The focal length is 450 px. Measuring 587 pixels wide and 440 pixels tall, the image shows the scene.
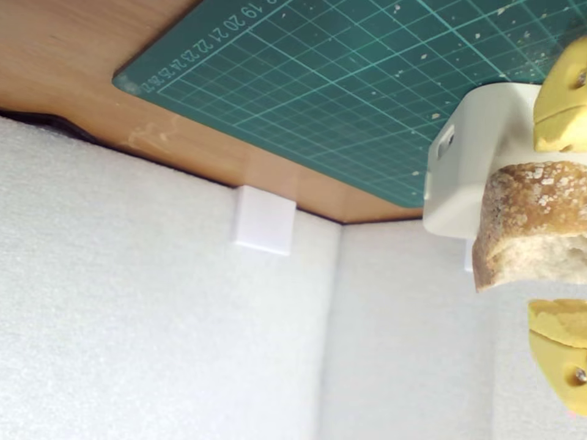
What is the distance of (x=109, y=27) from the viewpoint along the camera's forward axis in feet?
0.80

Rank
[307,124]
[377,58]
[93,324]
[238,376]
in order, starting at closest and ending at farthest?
1. [377,58]
2. [307,124]
3. [93,324]
4. [238,376]

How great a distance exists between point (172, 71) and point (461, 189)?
183mm

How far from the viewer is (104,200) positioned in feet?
1.38

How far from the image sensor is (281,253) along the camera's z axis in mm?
538

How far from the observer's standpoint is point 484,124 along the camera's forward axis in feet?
0.80

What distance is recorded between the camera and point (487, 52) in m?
0.22

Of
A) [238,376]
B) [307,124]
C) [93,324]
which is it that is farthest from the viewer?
[238,376]

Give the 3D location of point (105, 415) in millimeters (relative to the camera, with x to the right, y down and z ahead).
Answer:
(-171, 177, 409)

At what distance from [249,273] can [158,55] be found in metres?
0.30

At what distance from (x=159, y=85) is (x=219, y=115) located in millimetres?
48

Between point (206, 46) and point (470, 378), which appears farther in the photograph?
point (470, 378)

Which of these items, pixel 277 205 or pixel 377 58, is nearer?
pixel 377 58

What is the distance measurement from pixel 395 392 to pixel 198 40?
1.405 ft

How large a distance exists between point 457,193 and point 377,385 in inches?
13.44

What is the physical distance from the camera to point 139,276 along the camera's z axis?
43.8cm

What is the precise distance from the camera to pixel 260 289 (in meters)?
0.53

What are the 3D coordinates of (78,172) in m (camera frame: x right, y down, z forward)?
(-0.194, -0.043, 0.409)

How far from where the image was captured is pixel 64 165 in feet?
1.32

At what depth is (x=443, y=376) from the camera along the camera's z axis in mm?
478

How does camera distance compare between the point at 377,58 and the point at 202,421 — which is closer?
the point at 377,58

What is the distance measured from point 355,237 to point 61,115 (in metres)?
0.37

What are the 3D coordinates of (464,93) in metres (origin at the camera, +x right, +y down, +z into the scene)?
(0.096, -0.071, 0.258)
